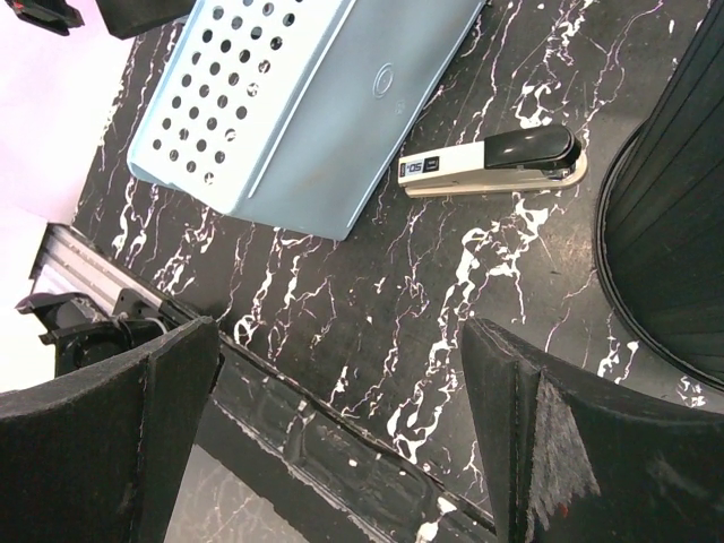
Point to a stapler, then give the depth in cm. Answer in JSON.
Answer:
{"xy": [492, 161], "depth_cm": 33.6}

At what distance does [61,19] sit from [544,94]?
0.34m

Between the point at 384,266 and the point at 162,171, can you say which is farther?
the point at 384,266

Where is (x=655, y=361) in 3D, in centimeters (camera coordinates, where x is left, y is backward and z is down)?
(-21.4, -32.3, 6.3)

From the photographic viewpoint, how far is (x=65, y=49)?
1.948ft

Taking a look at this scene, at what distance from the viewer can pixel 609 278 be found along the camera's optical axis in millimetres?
333

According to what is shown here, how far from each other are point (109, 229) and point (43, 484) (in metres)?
0.64

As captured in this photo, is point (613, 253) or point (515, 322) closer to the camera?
point (613, 253)

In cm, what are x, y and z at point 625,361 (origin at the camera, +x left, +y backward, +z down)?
(-19.7, -33.1, 6.4)

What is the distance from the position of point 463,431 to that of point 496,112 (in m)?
0.28

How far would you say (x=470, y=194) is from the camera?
0.40m

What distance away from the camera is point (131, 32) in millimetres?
291

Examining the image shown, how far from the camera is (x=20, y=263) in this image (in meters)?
0.67

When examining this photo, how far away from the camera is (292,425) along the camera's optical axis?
1.507ft

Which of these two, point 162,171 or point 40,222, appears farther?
point 40,222

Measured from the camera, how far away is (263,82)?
0.850 ft

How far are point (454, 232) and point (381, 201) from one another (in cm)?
7.9

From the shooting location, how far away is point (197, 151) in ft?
0.90
